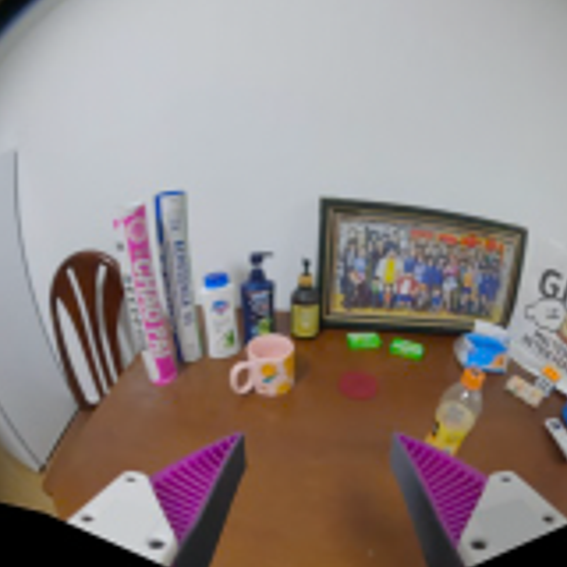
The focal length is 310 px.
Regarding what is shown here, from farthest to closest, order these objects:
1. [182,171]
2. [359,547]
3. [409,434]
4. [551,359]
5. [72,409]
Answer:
1. [72,409]
2. [182,171]
3. [551,359]
4. [409,434]
5. [359,547]

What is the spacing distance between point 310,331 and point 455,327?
43.0 cm

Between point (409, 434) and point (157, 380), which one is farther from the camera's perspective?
point (157, 380)

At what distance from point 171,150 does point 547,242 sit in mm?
1060

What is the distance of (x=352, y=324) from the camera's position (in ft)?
2.75

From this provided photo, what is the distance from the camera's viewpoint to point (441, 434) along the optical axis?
38.3 centimetres

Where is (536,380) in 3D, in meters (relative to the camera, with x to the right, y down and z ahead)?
(0.633, 0.228, 0.553)

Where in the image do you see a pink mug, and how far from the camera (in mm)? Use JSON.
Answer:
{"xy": [267, 366], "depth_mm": 583}

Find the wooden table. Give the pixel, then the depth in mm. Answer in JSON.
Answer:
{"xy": [313, 458], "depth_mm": 467}

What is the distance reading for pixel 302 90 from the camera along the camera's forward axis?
719mm

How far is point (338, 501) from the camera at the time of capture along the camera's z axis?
15.06 inches

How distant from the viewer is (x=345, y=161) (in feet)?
2.56

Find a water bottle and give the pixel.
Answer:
(462, 405)

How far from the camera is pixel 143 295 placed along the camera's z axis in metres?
0.56

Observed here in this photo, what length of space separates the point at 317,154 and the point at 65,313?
3.381 ft

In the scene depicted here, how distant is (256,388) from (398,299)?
0.46m

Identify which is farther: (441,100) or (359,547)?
(441,100)

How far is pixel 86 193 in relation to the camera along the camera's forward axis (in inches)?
34.99

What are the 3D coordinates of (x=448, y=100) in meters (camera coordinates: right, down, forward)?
(0.432, -0.534, 0.661)

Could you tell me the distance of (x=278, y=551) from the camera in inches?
12.12

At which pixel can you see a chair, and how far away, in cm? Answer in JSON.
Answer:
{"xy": [90, 317], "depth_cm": 93.0}
